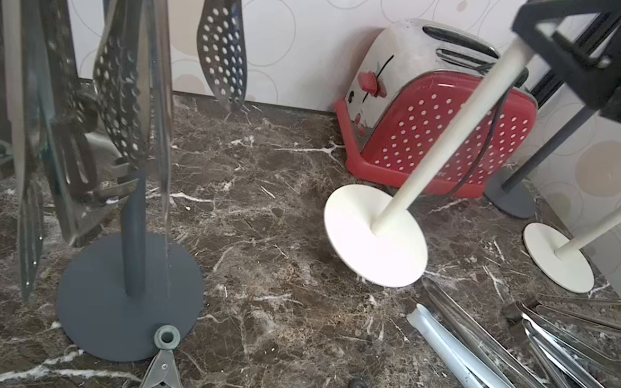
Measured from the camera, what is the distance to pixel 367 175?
58.9 centimetres

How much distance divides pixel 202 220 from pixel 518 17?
35.8cm

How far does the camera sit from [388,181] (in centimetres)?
60.1

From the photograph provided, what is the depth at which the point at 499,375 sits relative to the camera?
444 millimetres

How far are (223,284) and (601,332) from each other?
60.4 centimetres

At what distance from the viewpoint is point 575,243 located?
64.2 centimetres

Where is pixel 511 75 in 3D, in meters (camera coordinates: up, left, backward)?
(0.083, -0.152, -0.294)

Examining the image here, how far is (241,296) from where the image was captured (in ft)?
1.29

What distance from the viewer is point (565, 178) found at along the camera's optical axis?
83.4 centimetres

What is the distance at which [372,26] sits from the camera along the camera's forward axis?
65.6 cm

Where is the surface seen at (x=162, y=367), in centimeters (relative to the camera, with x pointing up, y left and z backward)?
(-14.6, 13.4, -29.8)

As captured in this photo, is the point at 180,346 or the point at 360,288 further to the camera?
the point at 360,288

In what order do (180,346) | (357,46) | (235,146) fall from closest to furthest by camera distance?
(180,346) < (235,146) < (357,46)

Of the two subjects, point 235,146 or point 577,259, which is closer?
point 235,146

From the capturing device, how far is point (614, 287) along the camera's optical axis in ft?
2.40

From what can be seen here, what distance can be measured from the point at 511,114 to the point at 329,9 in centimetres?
31.9

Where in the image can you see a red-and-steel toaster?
[438,118]

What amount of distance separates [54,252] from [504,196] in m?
0.75
